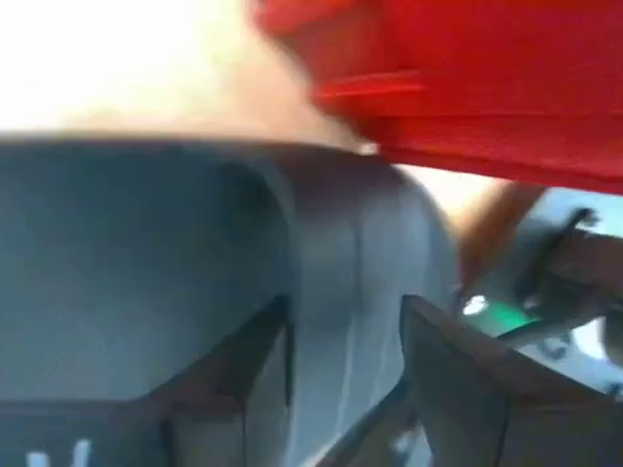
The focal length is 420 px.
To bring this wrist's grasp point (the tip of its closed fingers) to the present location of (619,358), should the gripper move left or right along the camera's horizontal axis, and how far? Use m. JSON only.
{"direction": "right", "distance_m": 0.123}

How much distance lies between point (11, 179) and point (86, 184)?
19 millimetres

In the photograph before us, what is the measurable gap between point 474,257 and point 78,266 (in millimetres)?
175

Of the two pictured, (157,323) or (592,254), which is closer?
(157,323)

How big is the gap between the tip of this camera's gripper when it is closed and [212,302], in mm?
58

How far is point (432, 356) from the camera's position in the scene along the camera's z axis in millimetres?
83

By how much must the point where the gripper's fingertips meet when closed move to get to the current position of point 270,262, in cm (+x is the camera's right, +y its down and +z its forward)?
(-2.5, -0.9, 4.1)

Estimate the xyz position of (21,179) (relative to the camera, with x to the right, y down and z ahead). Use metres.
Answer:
(-0.082, -0.015, 0.117)

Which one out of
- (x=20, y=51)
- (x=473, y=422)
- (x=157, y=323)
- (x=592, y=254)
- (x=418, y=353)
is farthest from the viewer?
(x=592, y=254)

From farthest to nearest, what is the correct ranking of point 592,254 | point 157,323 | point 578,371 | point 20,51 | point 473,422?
point 578,371 → point 592,254 → point 157,323 → point 20,51 → point 473,422

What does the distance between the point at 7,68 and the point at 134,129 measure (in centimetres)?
3.4

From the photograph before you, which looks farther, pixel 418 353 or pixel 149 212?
pixel 149 212

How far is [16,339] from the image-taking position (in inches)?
4.91

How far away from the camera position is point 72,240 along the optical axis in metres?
0.12

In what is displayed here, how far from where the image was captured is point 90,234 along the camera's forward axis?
0.13 meters

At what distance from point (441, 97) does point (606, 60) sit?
0.04 metres

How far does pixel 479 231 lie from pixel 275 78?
130 mm

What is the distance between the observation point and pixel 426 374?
0.09 meters

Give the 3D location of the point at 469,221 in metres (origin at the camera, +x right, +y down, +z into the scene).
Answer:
(0.078, -0.006, 0.208)

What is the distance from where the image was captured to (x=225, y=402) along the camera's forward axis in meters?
0.06

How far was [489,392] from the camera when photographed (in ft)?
0.21

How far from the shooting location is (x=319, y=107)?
156 mm

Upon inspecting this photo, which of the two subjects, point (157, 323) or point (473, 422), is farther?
point (157, 323)

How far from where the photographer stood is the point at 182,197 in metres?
0.14

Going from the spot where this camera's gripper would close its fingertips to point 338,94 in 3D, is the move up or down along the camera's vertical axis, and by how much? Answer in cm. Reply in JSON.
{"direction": "up", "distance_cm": 6.3}

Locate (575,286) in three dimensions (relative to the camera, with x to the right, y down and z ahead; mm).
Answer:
(117, 23, 185)

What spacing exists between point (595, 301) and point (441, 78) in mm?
139
